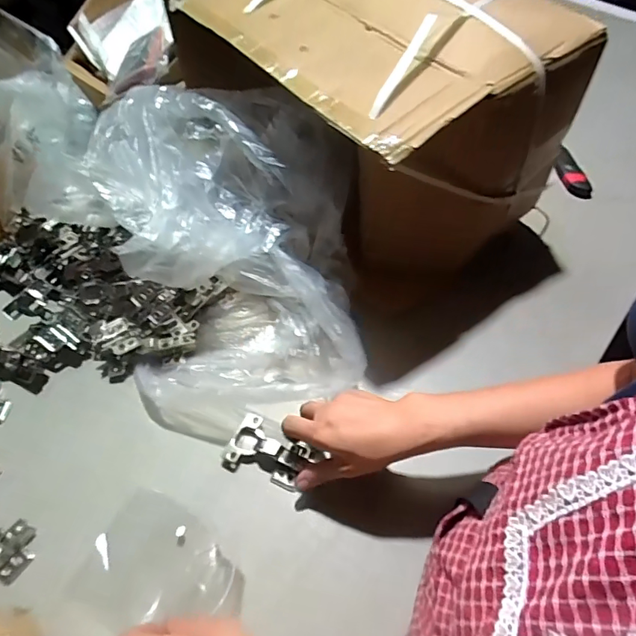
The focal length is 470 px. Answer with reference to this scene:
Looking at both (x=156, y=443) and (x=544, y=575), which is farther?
(x=156, y=443)

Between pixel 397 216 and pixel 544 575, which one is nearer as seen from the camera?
pixel 544 575

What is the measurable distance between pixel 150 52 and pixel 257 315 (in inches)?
18.79

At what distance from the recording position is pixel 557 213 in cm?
76.1

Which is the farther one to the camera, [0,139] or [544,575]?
[0,139]

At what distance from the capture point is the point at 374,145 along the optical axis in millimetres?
455

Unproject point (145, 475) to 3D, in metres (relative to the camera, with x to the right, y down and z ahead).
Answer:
(-0.190, 0.175, 0.520)

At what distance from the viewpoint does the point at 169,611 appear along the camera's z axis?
0.429 meters

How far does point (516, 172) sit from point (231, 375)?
1.419 feet

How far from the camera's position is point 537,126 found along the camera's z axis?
1.782 ft

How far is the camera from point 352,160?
557 millimetres

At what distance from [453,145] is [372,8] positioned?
210 millimetres

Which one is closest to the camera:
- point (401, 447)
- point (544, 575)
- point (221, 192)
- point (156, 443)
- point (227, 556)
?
point (544, 575)

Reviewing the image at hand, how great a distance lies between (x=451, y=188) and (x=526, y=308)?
0.231m

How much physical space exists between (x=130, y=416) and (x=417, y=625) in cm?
39.2

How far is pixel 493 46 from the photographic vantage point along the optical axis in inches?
20.01

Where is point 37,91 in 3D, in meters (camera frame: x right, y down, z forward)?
(-0.460, -0.372, 0.805)

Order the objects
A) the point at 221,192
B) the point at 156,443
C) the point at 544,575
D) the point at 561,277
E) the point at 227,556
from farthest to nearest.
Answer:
the point at 561,277, the point at 221,192, the point at 156,443, the point at 227,556, the point at 544,575

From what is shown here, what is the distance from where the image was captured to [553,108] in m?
0.543

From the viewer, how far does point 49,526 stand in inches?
19.23

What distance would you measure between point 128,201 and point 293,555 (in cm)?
44.4

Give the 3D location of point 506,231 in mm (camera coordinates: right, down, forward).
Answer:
(277, -126, 675)

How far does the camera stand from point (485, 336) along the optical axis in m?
0.630
